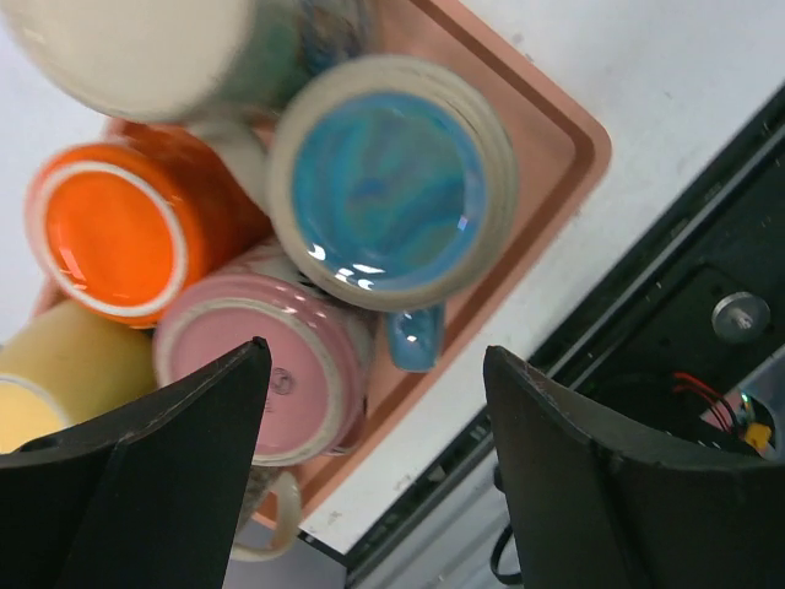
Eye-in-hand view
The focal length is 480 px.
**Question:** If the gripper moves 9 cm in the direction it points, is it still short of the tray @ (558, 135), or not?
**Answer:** Yes

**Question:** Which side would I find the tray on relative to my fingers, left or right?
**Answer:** Right

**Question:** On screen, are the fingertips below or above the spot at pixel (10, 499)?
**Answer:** Above

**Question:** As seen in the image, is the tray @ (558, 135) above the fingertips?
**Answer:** Yes

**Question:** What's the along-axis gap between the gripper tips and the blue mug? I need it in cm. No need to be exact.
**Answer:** ~5 cm

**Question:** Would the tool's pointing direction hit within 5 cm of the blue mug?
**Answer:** Yes

